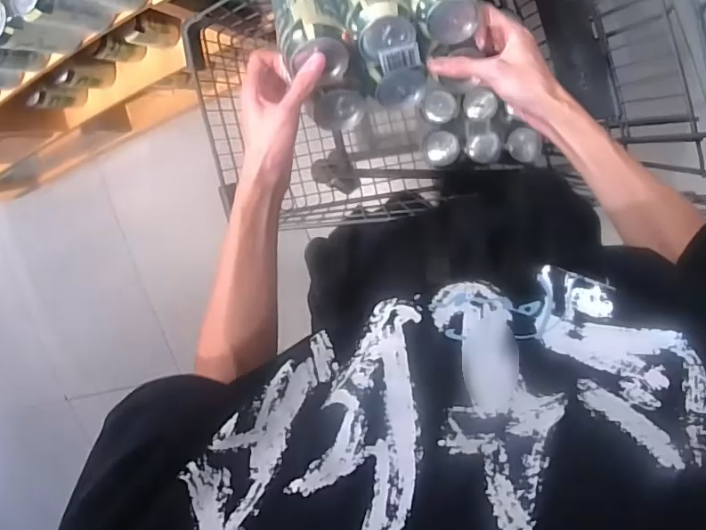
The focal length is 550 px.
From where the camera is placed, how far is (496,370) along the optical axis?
32.6cm

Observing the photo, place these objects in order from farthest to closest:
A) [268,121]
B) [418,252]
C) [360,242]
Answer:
[360,242] > [418,252] > [268,121]

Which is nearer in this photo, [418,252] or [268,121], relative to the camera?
[268,121]

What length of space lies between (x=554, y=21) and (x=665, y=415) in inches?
26.85

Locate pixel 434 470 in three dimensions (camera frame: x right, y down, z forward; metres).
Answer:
(0.041, 0.104, 0.260)

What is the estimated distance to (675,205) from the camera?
401mm

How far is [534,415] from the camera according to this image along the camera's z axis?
28.2 cm

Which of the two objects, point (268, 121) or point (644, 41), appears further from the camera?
point (644, 41)

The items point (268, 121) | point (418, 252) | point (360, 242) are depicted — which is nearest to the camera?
point (268, 121)

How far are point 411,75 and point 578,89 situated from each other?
36.3cm

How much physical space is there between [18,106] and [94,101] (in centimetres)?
19.0

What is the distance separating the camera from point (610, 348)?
0.31m

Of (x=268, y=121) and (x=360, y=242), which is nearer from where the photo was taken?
(x=268, y=121)

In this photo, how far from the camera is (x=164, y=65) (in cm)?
102.7

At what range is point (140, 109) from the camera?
1376mm

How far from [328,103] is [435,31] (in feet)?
0.42

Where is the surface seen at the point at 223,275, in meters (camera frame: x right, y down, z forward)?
(-0.114, 0.010, 0.477)

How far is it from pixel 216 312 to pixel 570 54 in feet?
2.03

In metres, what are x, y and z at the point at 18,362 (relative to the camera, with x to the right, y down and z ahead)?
(-1.249, 0.390, 1.752)

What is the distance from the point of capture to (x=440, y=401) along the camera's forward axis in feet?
1.00

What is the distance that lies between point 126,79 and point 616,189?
3.190 ft

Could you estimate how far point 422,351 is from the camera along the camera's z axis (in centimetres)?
34.1

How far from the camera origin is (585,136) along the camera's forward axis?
447 millimetres
